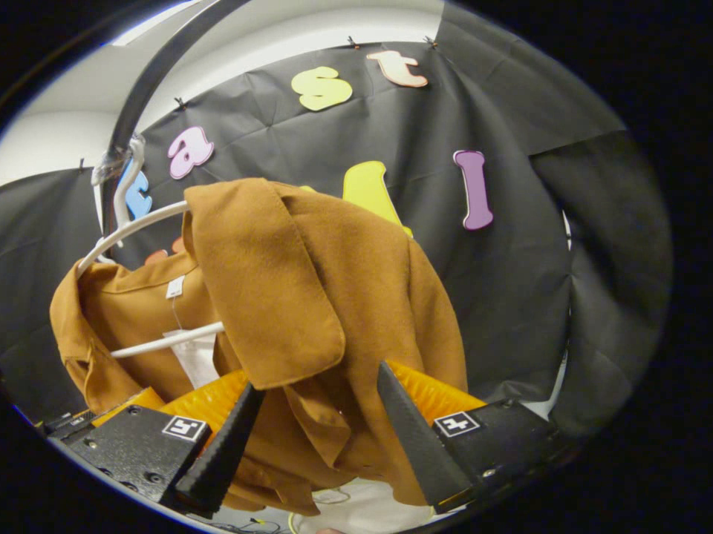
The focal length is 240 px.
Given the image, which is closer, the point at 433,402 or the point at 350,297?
the point at 433,402

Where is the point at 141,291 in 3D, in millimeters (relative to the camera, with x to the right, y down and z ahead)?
(-173, 22, 134)

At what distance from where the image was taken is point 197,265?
152 millimetres

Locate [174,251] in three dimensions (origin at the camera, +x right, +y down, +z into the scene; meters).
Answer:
(-0.662, -0.074, 0.692)

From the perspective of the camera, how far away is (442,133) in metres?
0.70

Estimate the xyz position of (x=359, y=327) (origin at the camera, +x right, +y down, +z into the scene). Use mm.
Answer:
(2, 40, 135)

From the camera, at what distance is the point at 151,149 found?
1.946ft

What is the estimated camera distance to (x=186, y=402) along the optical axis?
2.80 inches

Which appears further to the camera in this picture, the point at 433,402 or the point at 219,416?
the point at 433,402

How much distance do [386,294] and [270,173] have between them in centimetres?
71.4

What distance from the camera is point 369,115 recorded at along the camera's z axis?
27.20 inches

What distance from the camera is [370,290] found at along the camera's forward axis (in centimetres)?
14.2

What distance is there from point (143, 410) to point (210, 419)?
3.0cm

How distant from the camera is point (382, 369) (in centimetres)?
12.6

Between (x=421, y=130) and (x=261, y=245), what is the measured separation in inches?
33.40

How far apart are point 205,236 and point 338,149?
0.73 meters

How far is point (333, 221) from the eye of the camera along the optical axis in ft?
0.47

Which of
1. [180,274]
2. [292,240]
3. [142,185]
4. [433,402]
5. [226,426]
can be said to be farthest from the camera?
[142,185]

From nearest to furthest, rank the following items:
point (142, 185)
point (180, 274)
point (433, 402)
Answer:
point (433, 402), point (180, 274), point (142, 185)

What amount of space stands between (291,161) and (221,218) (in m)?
0.70

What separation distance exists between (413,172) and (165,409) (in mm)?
836

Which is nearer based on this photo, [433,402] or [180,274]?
[433,402]

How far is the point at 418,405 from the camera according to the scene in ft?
0.29
